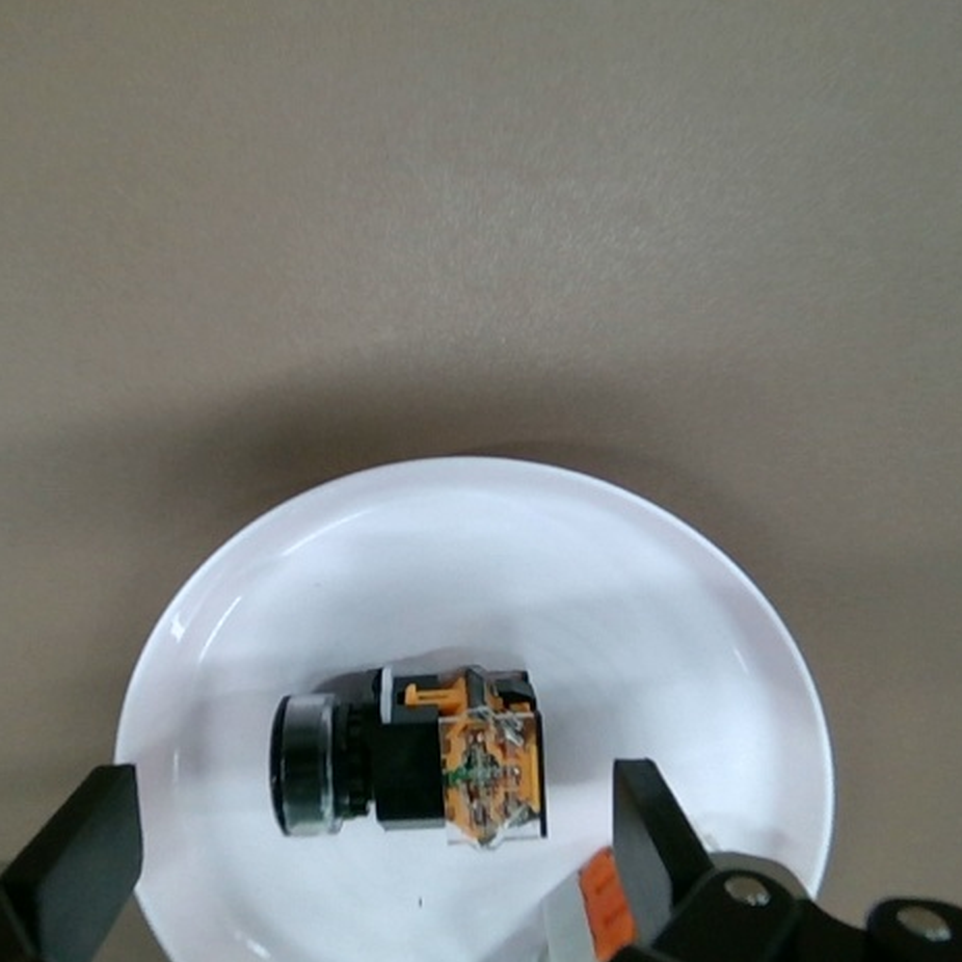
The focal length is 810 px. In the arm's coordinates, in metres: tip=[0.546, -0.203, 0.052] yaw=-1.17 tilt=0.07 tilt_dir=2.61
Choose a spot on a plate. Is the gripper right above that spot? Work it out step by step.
Plate: at (591, 584)
Going straight down, the gripper lands at: (392, 698)
Gap right in the image ≈ 0.051 m
Gap up in the image ≈ 0.025 m
Image right, in the arm's axes = (cos(yaw), sin(yaw)) = (cos(-1.17), sin(-1.17)) = (0.390, -0.921)
Image up, in the arm's axes = (-sin(yaw), cos(yaw)) = (0.921, 0.390)
Move = gap right * image right + gap up * image up = 0.051 * (0.390, -0.921) + 0.025 * (0.921, 0.390) = (0.043, -0.037) m
Goal = tip + move = (0.546, -0.203) + (0.043, -0.037) = (0.589, -0.240) m
Length of the move = sqrt(0.043^2 + (-0.037)^2) = 0.057 m
Lined up (within 0.02 m)? 0.057 >= 0.02, so no
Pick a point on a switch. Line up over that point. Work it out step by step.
Switch: at (408, 753)
Going straight down, the gripper lands at: (392, 698)
Gap right in the image ≈ 0.004 m
Gap up in the image ≈ -0.010 m
Image right, in the arm's axes = (cos(yaw), sin(yaw)) = (cos(-1.17), sin(-1.17)) = (0.390, -0.921)
Image up, in the arm's axes = (-sin(yaw), cos(yaw)) = (0.921, 0.390)
Move = gap right * image right + gap up * image up = 0.004 * (0.390, -0.921) + (-0.010) * (0.921, 0.390) = (-0.008, -0.008) m
Goal = tip + move = (0.546, -0.203) + (-0.008, -0.008) = (0.538, -0.211) m
Length of the move = sqrt((-0.008)^2 + (-0.008)^2) = 0.011 m
Lined up before the move (within 0.02 m)? 0.011 < 0.02, so yes
